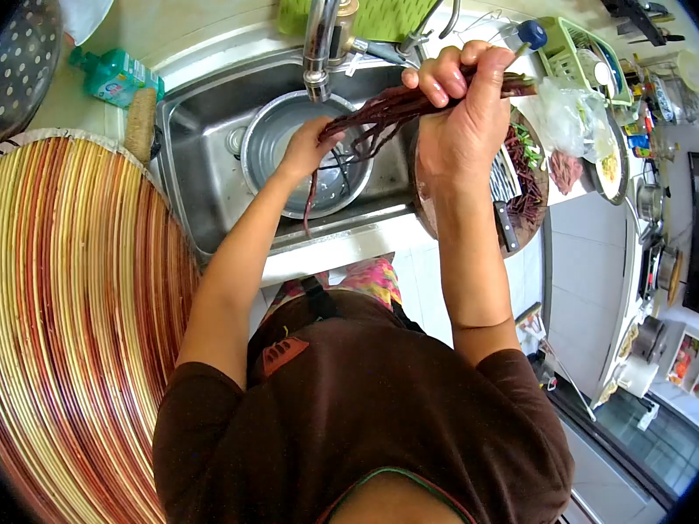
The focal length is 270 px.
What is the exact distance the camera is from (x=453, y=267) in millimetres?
281

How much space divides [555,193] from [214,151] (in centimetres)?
96.9

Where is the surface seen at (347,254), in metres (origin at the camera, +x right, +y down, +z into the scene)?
(-0.004, -0.015, 0.536)

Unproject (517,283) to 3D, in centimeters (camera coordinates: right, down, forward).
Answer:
(114.8, 16.1, 158.3)

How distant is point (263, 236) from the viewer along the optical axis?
37.2 cm

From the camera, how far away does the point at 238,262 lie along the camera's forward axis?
33.2cm

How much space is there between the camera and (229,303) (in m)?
0.309

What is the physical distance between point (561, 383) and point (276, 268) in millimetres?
2030

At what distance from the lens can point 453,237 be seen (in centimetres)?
25.2

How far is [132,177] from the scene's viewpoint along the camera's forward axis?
29.1 cm

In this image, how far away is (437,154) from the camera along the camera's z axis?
199 millimetres

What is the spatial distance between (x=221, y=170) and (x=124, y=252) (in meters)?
0.436

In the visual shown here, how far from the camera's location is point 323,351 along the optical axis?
12.21 inches

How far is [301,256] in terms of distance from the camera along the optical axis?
530 mm

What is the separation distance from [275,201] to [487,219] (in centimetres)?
29.8

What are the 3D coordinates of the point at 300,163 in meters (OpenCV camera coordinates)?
(-0.079, -0.155, 0.401)
